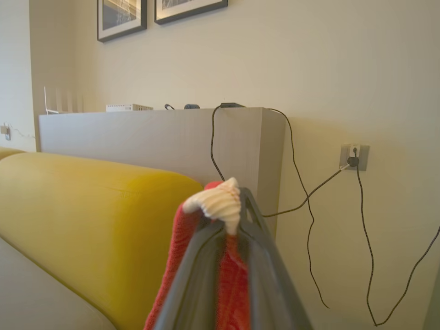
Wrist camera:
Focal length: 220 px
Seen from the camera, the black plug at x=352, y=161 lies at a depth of 30 inches.
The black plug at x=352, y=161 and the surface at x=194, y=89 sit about 31 inches from each other.
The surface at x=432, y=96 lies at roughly 26 inches from the camera.
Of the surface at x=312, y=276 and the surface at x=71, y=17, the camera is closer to the surface at x=312, y=276.
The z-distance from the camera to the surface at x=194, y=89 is 45 inches.
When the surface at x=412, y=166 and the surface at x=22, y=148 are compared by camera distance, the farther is the surface at x=22, y=148.
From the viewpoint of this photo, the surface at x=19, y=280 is 26 inches away.
